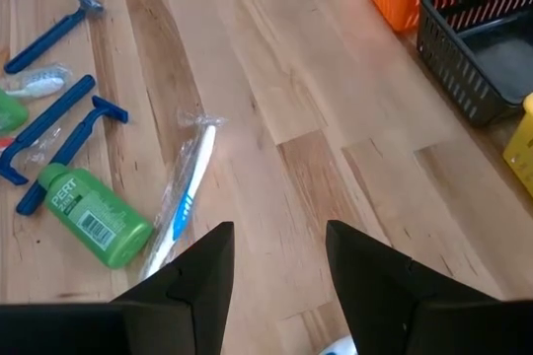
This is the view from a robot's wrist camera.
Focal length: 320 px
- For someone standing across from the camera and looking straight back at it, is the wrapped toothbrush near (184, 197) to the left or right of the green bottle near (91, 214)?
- left
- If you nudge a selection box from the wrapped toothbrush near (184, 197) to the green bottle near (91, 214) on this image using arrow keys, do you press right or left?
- left
